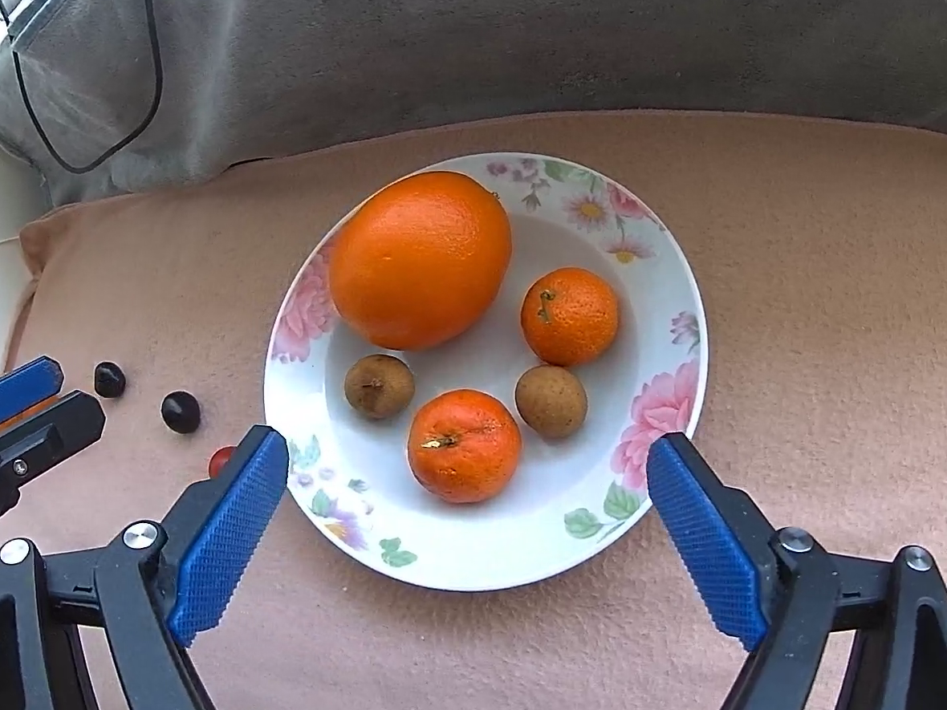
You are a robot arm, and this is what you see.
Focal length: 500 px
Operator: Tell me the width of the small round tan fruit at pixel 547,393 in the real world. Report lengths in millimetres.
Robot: Somewhere near 28 millimetres.
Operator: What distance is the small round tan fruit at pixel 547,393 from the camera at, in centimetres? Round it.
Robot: That's 17 centimetres.
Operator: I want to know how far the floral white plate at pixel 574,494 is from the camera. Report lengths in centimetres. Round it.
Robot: Roughly 16 centimetres.
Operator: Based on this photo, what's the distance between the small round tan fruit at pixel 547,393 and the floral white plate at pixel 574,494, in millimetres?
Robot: Close to 37 millimetres.
